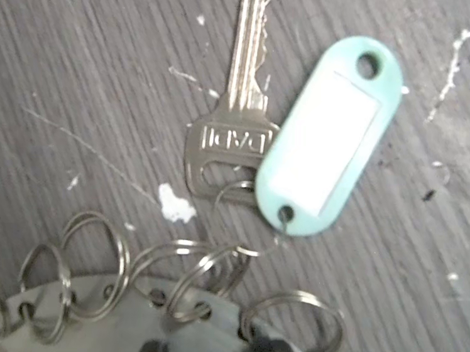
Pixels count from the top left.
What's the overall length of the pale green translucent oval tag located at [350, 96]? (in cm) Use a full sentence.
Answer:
In the real world, the longest dimension of the pale green translucent oval tag located at [350, 96] is about 4.9cm.
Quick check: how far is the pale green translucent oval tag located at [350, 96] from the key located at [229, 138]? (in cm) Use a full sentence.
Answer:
The distance separating the pale green translucent oval tag located at [350, 96] and the key located at [229, 138] is roughly 3.1cm.
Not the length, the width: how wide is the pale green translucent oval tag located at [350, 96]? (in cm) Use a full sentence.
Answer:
The physical width of the pale green translucent oval tag located at [350, 96] comes out to 2.2cm.
